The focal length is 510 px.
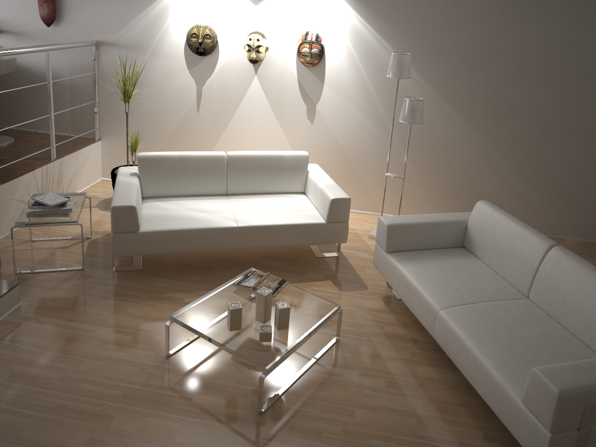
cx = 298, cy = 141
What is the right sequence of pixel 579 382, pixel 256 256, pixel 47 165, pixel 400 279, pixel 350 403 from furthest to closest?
pixel 47 165 > pixel 256 256 > pixel 400 279 > pixel 350 403 > pixel 579 382

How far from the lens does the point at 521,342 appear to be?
261 cm

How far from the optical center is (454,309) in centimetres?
289

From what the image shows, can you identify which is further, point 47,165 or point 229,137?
point 229,137

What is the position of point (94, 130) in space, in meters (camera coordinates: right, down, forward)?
(-2.19, -0.12, 5.48)

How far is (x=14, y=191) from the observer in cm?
423

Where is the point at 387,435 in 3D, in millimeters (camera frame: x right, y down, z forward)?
(435, 1428, 2484)

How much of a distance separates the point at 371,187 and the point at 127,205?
8.20 feet

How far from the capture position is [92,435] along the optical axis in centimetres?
236

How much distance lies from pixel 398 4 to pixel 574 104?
1.83 meters

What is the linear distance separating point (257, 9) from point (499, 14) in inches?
86.9

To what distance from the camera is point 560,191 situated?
15.8 ft

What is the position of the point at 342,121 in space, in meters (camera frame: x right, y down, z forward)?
(0.44, -0.20, 5.01)

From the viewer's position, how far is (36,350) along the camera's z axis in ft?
9.48

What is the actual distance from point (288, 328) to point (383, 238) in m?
1.04

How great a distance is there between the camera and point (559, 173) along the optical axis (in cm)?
478

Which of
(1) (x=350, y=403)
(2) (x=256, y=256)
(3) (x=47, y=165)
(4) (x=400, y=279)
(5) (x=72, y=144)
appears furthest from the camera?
(5) (x=72, y=144)

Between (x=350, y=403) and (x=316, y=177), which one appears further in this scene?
(x=316, y=177)

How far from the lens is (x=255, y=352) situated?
2625 mm

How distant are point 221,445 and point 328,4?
366 cm

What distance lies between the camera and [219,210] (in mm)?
3973

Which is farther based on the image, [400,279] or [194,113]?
[194,113]

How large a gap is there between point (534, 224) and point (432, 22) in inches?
86.2
